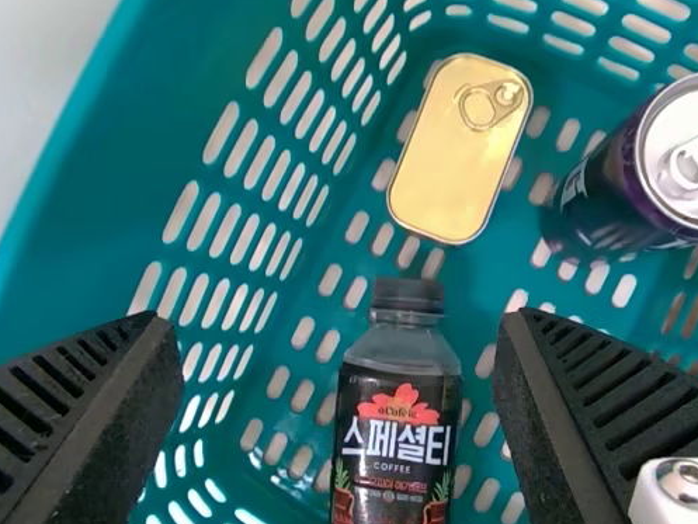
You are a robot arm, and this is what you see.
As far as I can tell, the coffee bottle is 10.5 inches from the camera.
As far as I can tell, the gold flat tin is 11.6 inches from the camera.
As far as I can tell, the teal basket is 7.1 inches from the camera.
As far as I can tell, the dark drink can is 7.2 inches from the camera.
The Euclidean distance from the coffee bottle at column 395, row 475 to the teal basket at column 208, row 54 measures 7.9 inches.
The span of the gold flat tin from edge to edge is 2.2 inches.
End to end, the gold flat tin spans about 4.0 inches.
